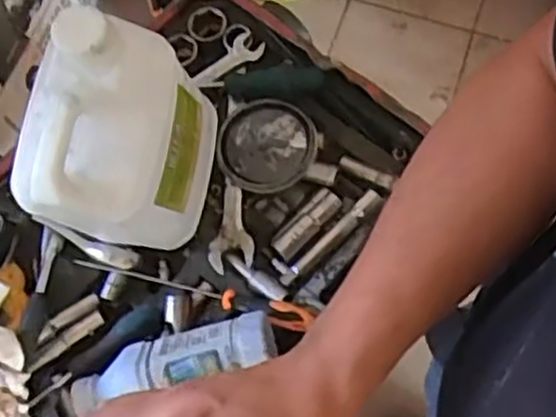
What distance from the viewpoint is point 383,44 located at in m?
1.692

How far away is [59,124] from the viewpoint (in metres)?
0.531

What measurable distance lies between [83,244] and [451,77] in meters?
1.138

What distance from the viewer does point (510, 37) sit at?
65.87 inches

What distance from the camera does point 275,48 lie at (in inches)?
31.28

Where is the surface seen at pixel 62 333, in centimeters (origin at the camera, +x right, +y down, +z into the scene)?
(-19.3, 11.1, 72.1)

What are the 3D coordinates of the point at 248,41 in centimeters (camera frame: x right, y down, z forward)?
(-3.1, -17.8, 78.5)

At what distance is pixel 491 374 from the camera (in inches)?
15.71

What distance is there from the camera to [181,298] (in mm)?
707

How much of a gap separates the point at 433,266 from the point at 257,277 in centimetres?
32.4

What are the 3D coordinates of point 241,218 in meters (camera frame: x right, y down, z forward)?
(-0.033, 0.008, 0.736)

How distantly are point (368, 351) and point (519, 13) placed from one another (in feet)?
4.804

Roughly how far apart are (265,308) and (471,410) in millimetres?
306

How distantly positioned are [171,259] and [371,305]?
1.221 ft

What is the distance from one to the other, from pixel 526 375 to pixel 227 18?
1.791 ft

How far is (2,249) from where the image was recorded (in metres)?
0.761

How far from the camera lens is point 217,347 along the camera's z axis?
64.1 cm

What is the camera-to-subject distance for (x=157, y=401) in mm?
411
